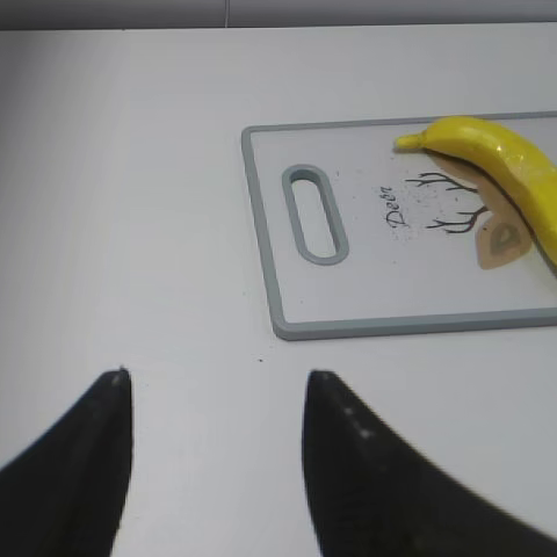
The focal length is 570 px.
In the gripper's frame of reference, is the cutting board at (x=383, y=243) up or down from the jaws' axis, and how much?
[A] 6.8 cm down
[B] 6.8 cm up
A
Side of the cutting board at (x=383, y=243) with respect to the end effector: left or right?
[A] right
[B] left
A
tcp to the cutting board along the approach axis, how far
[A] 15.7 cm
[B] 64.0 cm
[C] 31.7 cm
C
